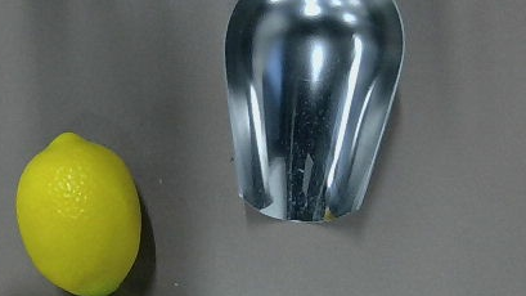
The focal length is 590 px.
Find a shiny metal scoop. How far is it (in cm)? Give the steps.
Location: (315, 26)
Edge pixels: (225, 43), (403, 43)
Apparent span = 403 - 225 = 178 px
Actual span ≈ 9.8 cm
Distance = focal length · actual span / apparent span = 590 · 9.8 / 178 = 32.5 cm
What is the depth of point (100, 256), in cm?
31.5
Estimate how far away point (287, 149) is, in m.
0.34
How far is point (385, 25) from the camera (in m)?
0.32
